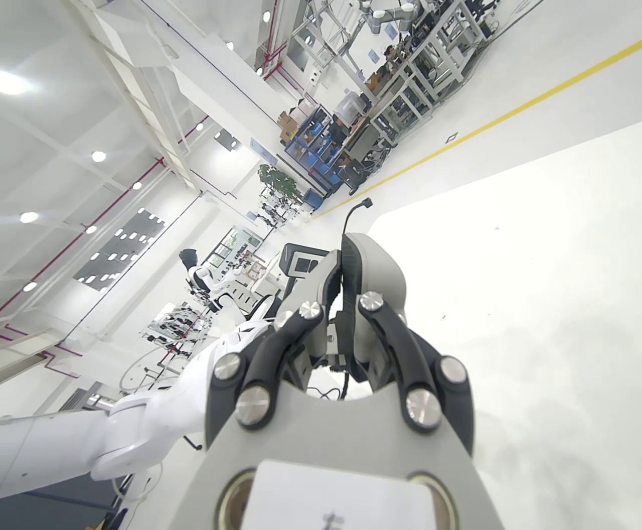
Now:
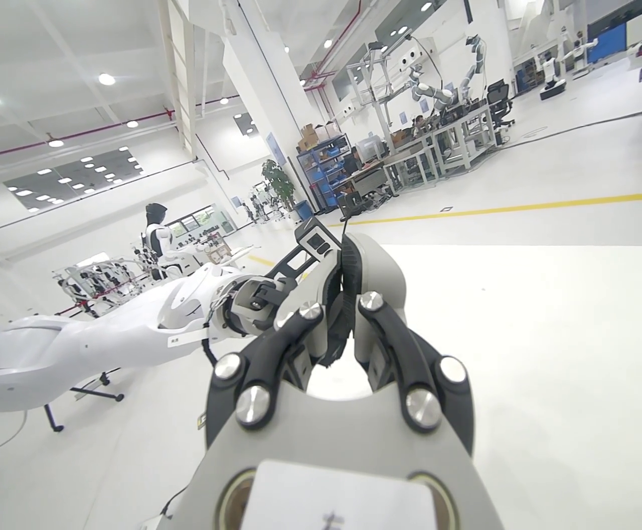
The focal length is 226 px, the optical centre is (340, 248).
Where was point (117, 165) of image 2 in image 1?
[143, 227]
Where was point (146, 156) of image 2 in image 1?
[162, 208]
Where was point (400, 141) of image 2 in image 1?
[378, 86]
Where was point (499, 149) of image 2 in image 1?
[490, 41]
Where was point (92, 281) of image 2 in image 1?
[171, 329]
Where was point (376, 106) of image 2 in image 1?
[339, 60]
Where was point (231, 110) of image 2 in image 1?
[209, 132]
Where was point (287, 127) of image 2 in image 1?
[263, 125]
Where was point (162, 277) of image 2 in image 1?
[219, 308]
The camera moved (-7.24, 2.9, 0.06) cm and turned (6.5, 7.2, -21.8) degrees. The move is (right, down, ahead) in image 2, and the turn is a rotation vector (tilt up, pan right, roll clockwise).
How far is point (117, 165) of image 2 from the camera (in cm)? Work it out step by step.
In image 1: (143, 227)
Lens distortion: small
Corrected for the turn = (143, 227) rotated by (-6.5, -7.2, 21.8) degrees = (114, 167)
Shift in x = 114 - 117 = -3 px, too small to triangulate
Depth by eye: about 605.2 cm
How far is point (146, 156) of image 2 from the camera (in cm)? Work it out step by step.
In image 1: (162, 208)
Lens distortion: small
Corrected for the turn = (162, 208) rotated by (-6.5, -7.2, 21.8) degrees = (145, 157)
Shift in x = 145 - 146 = -1 px, too small to triangulate
Depth by eye: about 630.7 cm
